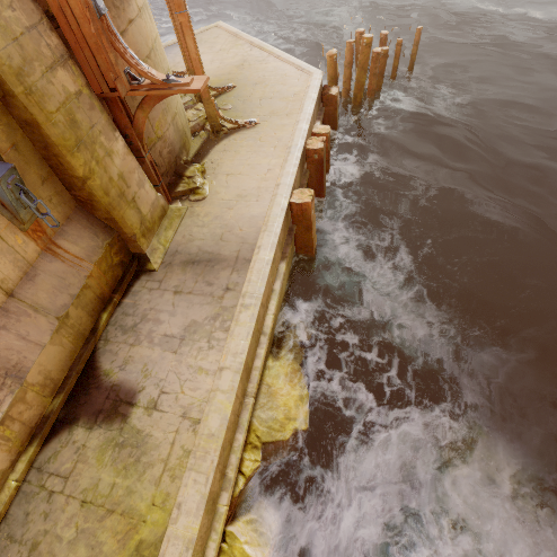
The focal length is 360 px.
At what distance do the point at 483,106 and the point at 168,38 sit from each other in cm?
1619

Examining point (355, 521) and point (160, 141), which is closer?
point (355, 521)

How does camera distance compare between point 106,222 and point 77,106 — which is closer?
point 77,106

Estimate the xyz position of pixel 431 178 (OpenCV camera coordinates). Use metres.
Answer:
(4.12, -2.74, 10.01)

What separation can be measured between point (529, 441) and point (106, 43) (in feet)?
28.0

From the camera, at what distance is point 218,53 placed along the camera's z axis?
10921 mm

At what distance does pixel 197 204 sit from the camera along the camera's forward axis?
6.92m

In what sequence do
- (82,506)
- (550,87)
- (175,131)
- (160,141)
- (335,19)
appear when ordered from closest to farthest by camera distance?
(82,506) → (160,141) → (175,131) → (550,87) → (335,19)

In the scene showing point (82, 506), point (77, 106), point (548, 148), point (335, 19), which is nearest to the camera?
point (82, 506)

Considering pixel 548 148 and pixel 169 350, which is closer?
pixel 169 350

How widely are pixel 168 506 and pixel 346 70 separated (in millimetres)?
11167

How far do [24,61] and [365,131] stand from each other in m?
9.90

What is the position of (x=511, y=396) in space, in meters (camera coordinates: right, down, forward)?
(4.02, 2.03, 6.67)

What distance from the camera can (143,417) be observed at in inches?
183

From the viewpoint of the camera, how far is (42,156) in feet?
15.1

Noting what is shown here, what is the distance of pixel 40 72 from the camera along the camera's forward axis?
158 inches

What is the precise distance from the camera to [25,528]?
4.07 m

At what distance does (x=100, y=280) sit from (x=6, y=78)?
284cm

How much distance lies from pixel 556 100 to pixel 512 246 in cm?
631

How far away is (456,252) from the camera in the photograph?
853 cm

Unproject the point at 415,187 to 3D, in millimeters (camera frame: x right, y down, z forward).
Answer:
(3652, -2463, 9883)

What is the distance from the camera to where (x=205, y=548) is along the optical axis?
4345 mm

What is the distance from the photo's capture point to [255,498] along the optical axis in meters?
5.59
